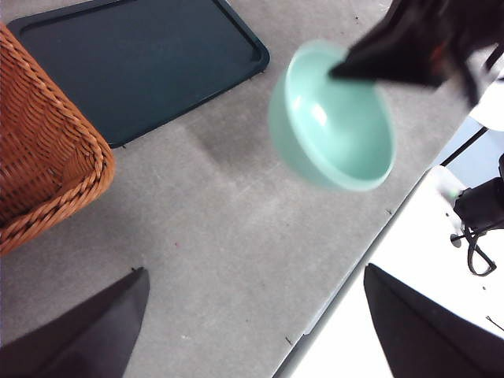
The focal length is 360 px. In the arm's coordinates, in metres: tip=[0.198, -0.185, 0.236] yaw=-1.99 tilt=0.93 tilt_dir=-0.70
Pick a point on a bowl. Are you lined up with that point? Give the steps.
Bowl: at (334, 119)
Where the gripper would land if lowered straight down: (170, 346)
Offset right in the image ≈ 0.129 m
Offset up in the image ≈ 0.210 m
Image right, in the arm's axes = (cos(yaw), sin(yaw)) = (cos(-1.99), sin(-1.99)) = (-0.407, -0.913)
Image up, in the arm's axes = (-sin(yaw), cos(yaw)) = (0.913, -0.407)
Move = offset right · image right + offset up · image up = 0.129 · (-0.407, -0.913) + 0.210 · (0.913, -0.407) = (0.139, -0.203) m
Goal = tip + move = (0.198, -0.185) + (0.139, -0.203) = (0.337, -0.388) m
Length of the move = √(0.139² + (-0.203)²) = 0.246 m
Lined up (within 0.02 m)? 0.246 ≥ 0.02, so no
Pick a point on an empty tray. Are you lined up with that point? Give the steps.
Empty tray: at (133, 64)
Where the gripper would land if lowered straight down: (170, 346)
Offset right in the image ≈ -0.077 m
Offset up in the image ≈ 0.281 m
Image right, in the arm's axes = (cos(yaw), sin(yaw)) = (cos(-1.99), sin(-1.99)) = (-0.407, -0.913)
Image up, in the arm's axes = (-sin(yaw), cos(yaw)) = (0.913, -0.407)
Move = offset right · image right + offset up · image up = -0.077 · (-0.407, -0.913) + 0.281 · (0.913, -0.407) = (0.288, -0.044) m
Goal = tip + move = (0.198, -0.185) + (0.288, -0.044) = (0.486, -0.229) m
Length of the move = √(0.288² + (-0.044)²) = 0.291 m
Lined up (within 0.02 m)? 0.291 ≥ 0.02, so no
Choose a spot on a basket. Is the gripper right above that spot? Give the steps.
Basket: at (39, 157)
Where the gripper would land if lowered straight down: (170, 346)
Offset right in the image ≈ -0.131 m
Offset up in the image ≈ 0.142 m
Image right, in the arm's axes = (cos(yaw), sin(yaw)) = (cos(-1.99), sin(-1.99)) = (-0.407, -0.913)
Image up, in the arm's axes = (-sin(yaw), cos(yaw)) = (0.913, -0.407)
Move = offset right · image right + offset up · image up = -0.131 · (-0.407, -0.913) + 0.142 · (0.913, -0.407) = (0.183, 0.062) m
Goal = tip + move = (0.198, -0.185) + (0.183, 0.062) = (0.381, -0.123) m
Length of the move = √(0.183² + 0.062²) = 0.193 m
Lined up (within 0.02 m)? 0.193 ≥ 0.02, so no
